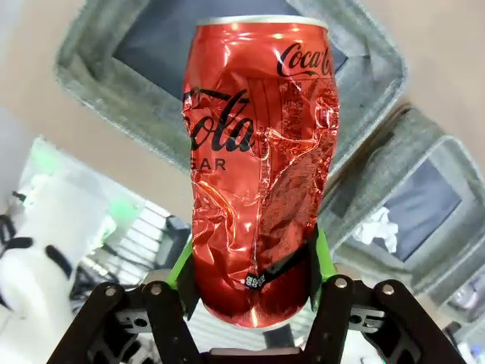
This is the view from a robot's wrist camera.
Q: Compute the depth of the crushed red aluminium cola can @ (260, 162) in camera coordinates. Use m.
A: 0.098 m
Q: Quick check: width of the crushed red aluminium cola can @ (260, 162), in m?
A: 0.051 m
